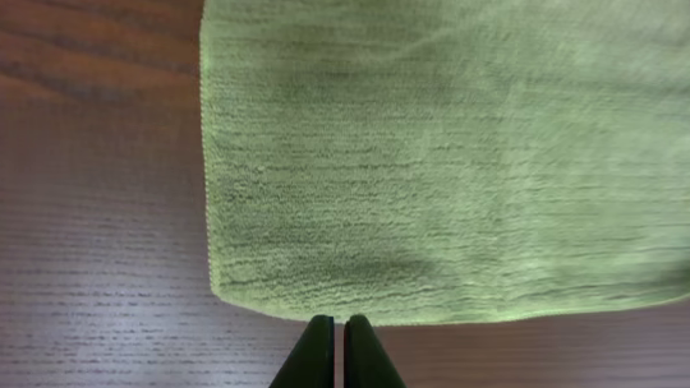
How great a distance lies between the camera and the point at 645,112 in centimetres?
24.3

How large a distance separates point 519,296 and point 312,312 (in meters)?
0.119

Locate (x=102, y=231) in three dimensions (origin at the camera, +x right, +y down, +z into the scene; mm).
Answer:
(-110, 17, 185)

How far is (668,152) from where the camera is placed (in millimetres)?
250

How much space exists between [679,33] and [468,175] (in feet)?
0.508

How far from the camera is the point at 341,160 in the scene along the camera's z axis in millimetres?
206

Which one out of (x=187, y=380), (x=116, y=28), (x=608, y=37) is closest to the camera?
(x=116, y=28)

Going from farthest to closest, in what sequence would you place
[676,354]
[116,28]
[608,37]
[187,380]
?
[676,354] → [608,37] → [187,380] → [116,28]

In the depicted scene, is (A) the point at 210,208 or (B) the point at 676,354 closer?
(A) the point at 210,208

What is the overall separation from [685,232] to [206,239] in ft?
0.934

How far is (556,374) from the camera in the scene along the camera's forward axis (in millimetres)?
251

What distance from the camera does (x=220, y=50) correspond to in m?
0.187

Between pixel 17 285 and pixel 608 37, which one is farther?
pixel 608 37

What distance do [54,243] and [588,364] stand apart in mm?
299

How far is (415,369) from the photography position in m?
0.229

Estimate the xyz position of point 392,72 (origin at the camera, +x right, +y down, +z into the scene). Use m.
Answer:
(0.024, -0.061, 0.206)

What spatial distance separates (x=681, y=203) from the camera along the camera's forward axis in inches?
10.09

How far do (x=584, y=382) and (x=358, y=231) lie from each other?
0.576ft

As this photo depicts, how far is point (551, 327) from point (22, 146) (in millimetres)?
287

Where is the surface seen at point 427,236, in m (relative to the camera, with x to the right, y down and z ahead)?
(0.043, 0.023, 0.221)

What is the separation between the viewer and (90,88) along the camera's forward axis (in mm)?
177

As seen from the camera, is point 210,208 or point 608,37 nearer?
point 210,208

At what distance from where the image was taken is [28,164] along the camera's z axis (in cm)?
17.5
